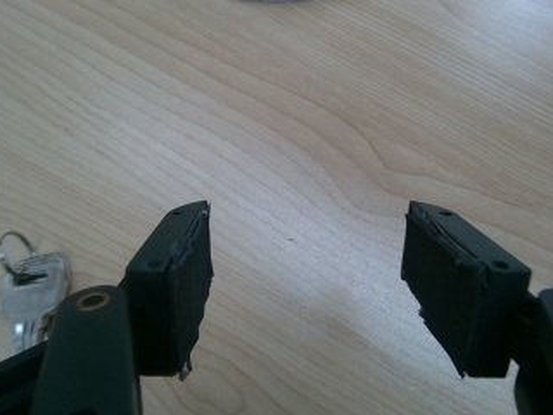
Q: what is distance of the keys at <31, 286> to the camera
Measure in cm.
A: 14.8 cm
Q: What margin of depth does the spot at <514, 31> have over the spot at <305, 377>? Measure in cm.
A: 5.8 cm
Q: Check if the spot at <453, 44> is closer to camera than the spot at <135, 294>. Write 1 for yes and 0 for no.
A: 0
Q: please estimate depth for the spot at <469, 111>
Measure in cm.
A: 18.5 cm
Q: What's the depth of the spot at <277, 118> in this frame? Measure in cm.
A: 18.5 cm
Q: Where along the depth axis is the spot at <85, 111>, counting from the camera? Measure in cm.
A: 18.8 cm
